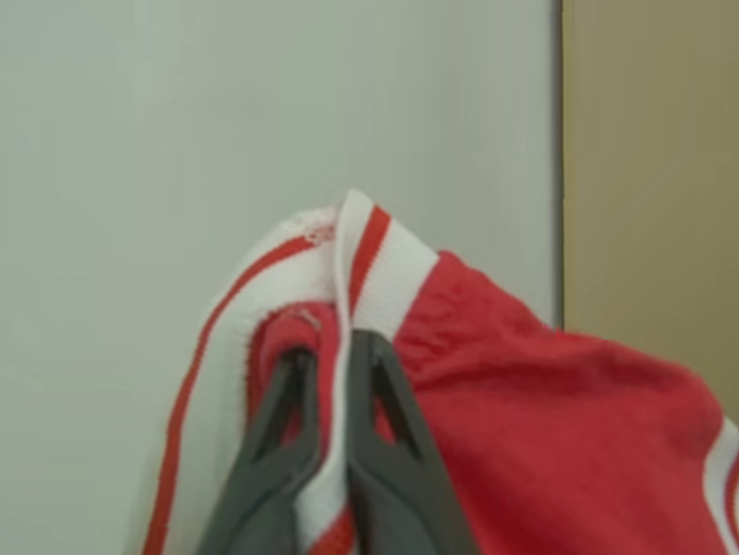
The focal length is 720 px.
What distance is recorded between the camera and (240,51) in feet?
1.771

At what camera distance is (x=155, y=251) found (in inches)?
19.37

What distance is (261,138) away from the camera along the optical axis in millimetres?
562

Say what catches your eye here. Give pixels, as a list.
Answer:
- garment (600, 510)

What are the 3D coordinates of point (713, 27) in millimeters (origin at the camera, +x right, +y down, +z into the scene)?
(405, -298, 875)

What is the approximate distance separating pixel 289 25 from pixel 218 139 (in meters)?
0.123

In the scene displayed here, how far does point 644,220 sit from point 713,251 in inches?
3.59

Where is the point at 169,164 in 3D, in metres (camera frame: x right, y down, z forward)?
(-0.142, -0.079, 0.494)

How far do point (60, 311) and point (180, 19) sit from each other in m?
0.218

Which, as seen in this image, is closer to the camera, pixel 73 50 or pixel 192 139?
pixel 73 50

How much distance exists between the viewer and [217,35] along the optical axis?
1.706ft

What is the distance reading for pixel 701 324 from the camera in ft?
3.155

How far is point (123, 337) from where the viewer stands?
0.486 meters

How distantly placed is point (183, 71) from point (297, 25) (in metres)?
0.130

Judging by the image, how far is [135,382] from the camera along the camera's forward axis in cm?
51.0

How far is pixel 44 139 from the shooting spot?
1.376 ft
